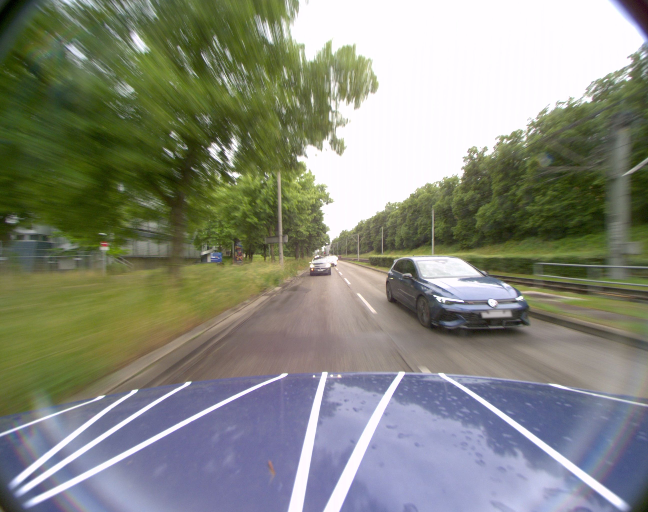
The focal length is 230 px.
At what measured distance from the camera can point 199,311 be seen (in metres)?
4.66

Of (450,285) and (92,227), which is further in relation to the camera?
(92,227)

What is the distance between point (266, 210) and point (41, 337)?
1280cm

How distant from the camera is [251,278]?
8492mm

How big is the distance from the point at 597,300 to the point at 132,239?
45.7 ft

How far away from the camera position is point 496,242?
35.8 m

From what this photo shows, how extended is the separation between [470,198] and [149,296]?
46.0 metres

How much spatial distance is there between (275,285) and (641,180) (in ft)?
110

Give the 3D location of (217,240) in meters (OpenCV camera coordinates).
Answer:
(-14.36, -2.47, 30.38)

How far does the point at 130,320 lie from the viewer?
3254 mm

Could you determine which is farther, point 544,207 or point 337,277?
point 544,207

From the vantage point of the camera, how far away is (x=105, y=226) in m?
7.06

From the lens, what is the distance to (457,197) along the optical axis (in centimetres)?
4134

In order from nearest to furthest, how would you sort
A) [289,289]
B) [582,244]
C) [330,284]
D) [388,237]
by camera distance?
[289,289], [330,284], [582,244], [388,237]

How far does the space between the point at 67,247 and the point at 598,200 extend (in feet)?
182

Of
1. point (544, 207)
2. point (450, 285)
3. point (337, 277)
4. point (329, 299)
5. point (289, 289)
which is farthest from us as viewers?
point (544, 207)

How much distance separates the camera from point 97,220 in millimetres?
5755

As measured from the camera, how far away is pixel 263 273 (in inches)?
396

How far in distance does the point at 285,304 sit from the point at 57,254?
2797 centimetres

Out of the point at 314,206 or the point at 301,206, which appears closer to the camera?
the point at 301,206

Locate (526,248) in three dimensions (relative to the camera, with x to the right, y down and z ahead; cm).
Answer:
(2581, -124, 2919)

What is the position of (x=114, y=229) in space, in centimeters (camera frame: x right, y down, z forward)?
(-683, -93, 737)

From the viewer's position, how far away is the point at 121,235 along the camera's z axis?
24.3ft
